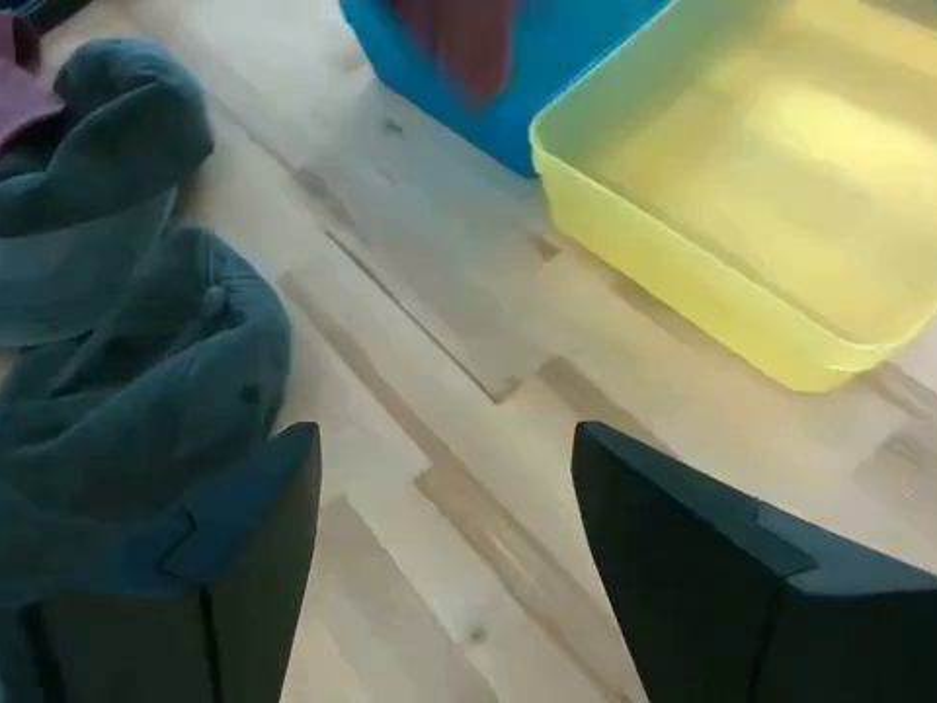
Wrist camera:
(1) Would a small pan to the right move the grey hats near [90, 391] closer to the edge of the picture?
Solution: Yes
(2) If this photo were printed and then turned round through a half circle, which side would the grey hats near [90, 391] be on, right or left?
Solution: Right
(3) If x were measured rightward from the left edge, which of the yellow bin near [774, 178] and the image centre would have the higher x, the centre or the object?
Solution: The object
